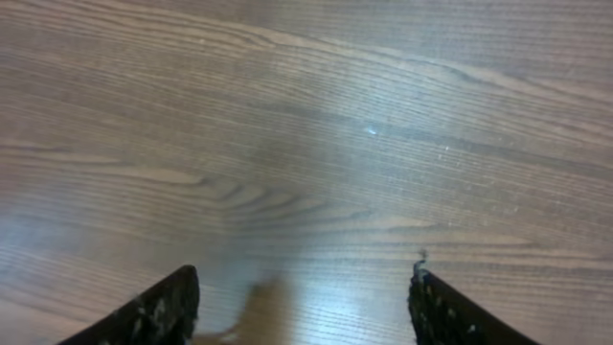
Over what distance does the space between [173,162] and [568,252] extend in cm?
43.1

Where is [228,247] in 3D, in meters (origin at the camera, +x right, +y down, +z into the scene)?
(-0.087, 0.082, 0.343)

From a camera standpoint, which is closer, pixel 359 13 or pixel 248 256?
pixel 359 13

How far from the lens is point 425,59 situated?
309mm

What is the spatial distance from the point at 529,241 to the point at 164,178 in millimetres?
396

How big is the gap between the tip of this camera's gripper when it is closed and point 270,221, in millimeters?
245

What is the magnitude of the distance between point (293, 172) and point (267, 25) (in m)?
0.151

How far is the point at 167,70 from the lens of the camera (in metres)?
0.321

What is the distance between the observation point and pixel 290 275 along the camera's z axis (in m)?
0.344

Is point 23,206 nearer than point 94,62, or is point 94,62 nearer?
point 94,62

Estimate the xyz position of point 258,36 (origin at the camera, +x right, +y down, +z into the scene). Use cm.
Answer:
(-5.0, -13.8, 31.3)

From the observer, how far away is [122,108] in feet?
1.075

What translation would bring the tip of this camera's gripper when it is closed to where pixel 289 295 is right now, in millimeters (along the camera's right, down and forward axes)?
(-19, 103, 252)

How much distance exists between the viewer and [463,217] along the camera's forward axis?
1.073ft

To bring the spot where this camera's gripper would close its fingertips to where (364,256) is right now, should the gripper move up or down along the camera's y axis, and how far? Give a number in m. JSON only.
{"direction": "down", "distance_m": 0.056}

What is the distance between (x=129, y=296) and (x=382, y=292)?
288mm

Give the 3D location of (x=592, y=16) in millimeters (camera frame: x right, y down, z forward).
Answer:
(274, -150, 297)

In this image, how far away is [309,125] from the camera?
1.055 feet

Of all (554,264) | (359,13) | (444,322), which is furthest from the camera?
(554,264)

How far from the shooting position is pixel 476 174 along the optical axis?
0.321 m

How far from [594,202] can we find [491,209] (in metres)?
0.104

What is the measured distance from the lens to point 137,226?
34.4 centimetres

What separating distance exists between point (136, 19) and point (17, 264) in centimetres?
31.0

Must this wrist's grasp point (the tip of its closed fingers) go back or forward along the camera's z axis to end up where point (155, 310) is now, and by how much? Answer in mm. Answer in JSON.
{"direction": "back", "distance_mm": 26}

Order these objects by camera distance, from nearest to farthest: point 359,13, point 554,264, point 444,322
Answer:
point 444,322, point 359,13, point 554,264

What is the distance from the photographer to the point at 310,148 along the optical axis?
12.78 inches

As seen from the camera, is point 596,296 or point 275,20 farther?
point 596,296
